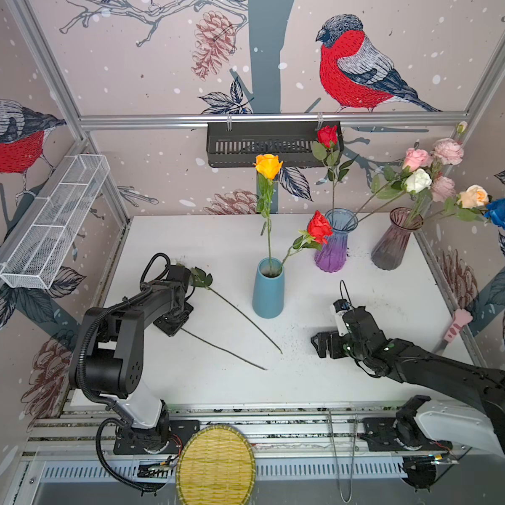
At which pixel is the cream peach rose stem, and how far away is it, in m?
(468, 204), 0.690 m
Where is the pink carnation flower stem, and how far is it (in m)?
(442, 188), 0.863 m
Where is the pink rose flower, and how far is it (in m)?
(414, 159), 0.775 m
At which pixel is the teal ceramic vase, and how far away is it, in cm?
(268, 292), 85.3 cm
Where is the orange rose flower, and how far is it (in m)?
(267, 166), 0.733 m
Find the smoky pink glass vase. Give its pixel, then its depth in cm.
(389, 250), 101.4 cm
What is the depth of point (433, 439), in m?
0.61
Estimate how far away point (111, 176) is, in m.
1.15
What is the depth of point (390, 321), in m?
0.95
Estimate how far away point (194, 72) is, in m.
0.89
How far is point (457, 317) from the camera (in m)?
0.92
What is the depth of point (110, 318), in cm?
51.7
